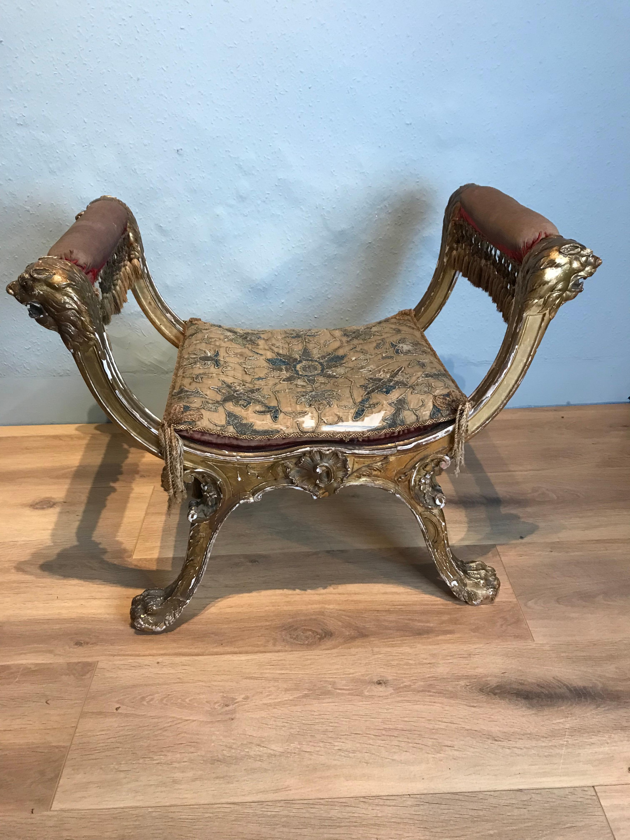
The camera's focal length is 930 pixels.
### What's the 3D distance the embroidered seat cushion at 307,385 to the velvet bolster cushion at 503,220? I need it in m. Reply in plain English.
Best guess: 0.40 m.

### will need to grip the carved shell ornament at 319,472, how wide is it
I need it in m. Reply in plain English.
About 0.10 m.

### In the real world, how wide is the tasseled cord at 172,464? I need it in m. Reply in plain English.
Somewhere near 0.03 m.

